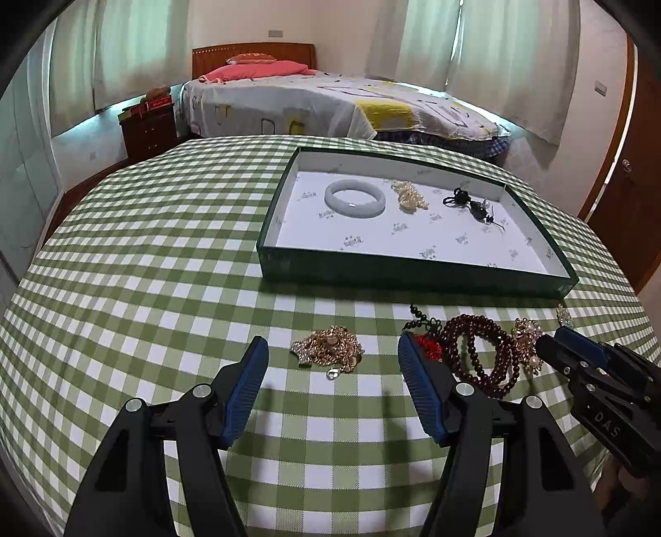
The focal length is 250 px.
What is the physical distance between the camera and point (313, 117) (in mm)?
600

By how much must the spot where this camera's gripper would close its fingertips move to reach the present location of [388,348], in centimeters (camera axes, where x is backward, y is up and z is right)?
(-3.0, -1.3, 3.7)

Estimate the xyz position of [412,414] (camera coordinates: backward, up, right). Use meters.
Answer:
(-0.130, -0.083, 0.047)

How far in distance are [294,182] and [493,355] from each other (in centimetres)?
28.1

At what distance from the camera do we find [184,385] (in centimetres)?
12.7

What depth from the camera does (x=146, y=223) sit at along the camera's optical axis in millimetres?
230

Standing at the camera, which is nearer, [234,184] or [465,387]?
[465,387]

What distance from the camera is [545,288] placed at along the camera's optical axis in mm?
191

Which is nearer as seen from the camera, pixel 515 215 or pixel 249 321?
pixel 249 321

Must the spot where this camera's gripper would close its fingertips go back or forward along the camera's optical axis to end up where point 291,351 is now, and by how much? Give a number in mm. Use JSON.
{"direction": "forward", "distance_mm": 23}

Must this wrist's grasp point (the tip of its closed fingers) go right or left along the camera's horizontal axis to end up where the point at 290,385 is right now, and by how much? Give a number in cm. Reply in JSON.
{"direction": "left", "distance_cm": 2.5}

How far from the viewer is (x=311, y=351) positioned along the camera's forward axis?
0.151 m

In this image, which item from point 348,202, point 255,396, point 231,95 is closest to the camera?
point 255,396

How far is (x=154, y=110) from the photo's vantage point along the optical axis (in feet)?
3.975

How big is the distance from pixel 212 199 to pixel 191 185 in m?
0.064

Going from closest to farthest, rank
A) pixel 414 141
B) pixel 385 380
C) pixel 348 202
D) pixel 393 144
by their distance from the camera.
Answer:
pixel 385 380, pixel 348 202, pixel 393 144, pixel 414 141

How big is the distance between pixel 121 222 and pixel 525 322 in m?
0.448

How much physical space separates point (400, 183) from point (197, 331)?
27.8 centimetres

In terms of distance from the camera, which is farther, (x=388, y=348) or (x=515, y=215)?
(x=515, y=215)

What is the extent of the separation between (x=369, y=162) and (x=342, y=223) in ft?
0.422

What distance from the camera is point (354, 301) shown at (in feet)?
0.606

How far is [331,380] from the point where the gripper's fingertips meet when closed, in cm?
3.0

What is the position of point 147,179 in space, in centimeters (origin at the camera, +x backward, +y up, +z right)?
(-31.1, 16.0, -30.6)

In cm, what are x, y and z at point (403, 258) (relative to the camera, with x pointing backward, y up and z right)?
(-16.8, 1.2, 4.7)

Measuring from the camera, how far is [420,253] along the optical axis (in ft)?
0.747

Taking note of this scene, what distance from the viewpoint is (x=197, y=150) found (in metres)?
0.382

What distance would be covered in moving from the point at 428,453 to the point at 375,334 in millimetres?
87
